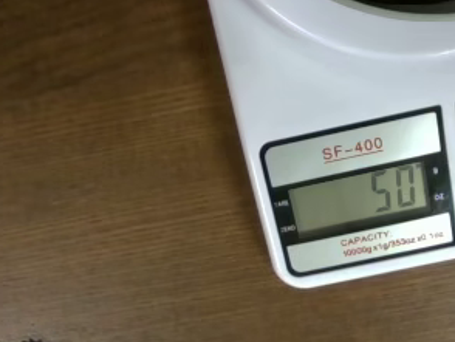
If we cropped this photo down to only its left half, would the grey display still be in it?
[a] yes [b] no
-> [b] no
In a list sorted by decreasing x-coordinate, would an object exactly at the image centre come before or after the scale at column 446, row 121?
[a] before [b] after
-> [b] after
If a spotlight crossed the photo starting at the left edge, would it light the grey display after or before lighting the centre?
[a] after [b] before
-> [a] after
